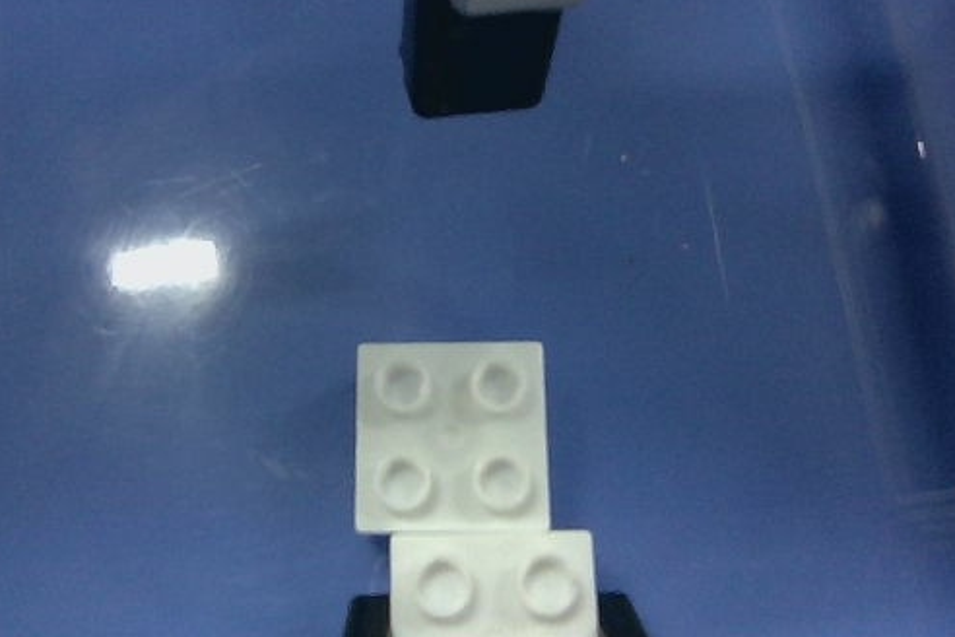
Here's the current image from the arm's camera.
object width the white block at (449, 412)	0.031 m
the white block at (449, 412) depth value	0.150 m
